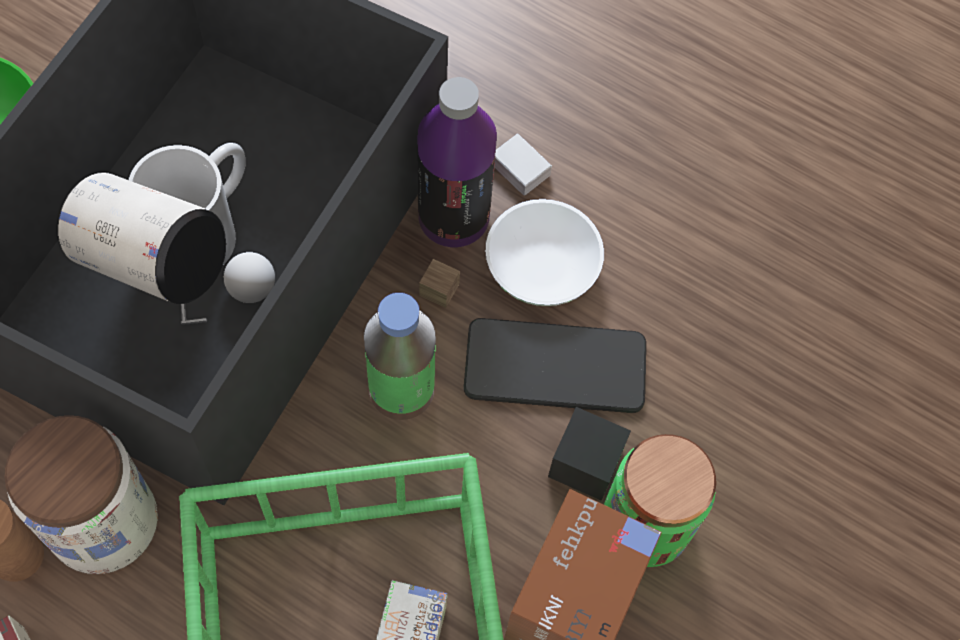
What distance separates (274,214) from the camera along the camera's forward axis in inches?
46.44

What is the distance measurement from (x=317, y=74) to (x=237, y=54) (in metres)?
0.092

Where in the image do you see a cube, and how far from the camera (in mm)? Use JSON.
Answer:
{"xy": [439, 283], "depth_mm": 1132}

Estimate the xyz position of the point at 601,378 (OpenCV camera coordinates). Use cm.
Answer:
(10.2, 4.9, 112.0)

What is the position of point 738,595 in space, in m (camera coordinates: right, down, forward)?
(0.204, 0.218, 1.055)

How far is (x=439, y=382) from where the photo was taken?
44.16 inches

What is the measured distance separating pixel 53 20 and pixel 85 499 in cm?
54.2

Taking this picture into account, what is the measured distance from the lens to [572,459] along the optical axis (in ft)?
3.436

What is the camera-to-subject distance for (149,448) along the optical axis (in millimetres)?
1022

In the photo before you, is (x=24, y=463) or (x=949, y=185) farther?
(x=949, y=185)

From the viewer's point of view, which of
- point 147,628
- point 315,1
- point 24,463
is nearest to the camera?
point 24,463

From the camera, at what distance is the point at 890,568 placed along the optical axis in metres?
1.069

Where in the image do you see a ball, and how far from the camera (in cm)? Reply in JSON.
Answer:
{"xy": [249, 277], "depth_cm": 110.8}

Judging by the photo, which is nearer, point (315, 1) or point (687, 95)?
point (315, 1)

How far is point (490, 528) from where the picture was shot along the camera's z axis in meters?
1.070

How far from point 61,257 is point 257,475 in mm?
266

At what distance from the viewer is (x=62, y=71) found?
104.6 cm

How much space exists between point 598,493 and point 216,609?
31.3 centimetres

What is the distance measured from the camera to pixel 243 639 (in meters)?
1.026
